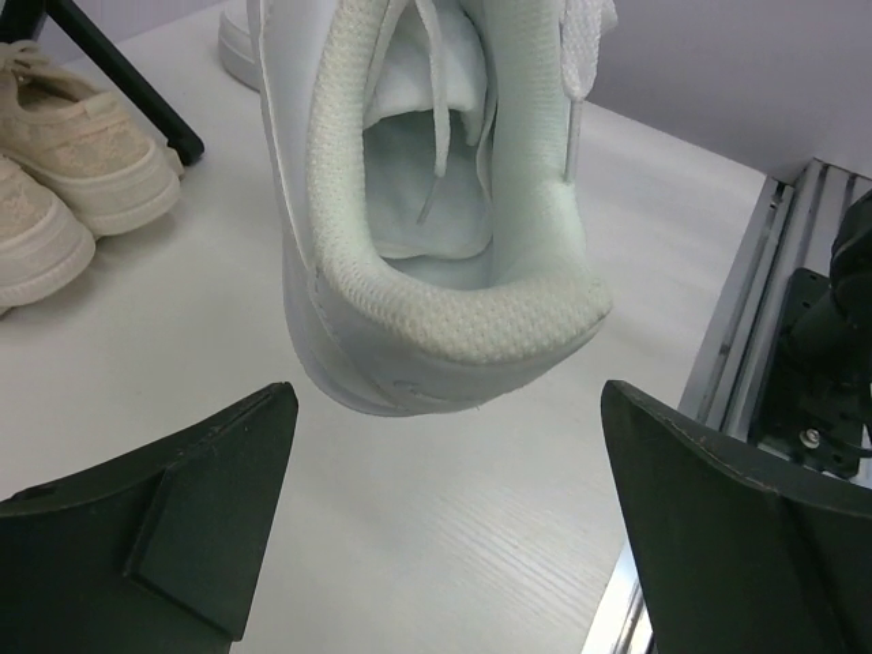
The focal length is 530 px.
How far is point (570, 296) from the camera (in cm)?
9.3
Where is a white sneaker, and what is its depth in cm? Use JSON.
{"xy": [235, 37], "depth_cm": 56.5}
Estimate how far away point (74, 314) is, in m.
0.378
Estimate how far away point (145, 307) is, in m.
0.389
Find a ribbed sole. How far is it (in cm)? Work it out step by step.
Position in the image: (49, 255)
Edges: (16, 237), (59, 289)
Size in the image = sqrt((59 - 16)^2 + (289 - 237)^2) = 67 px
Real size ≈ 4.0 cm
Distance = focal length * real size / size in the image = 530 * 4.0 / 67 = 31.6 cm
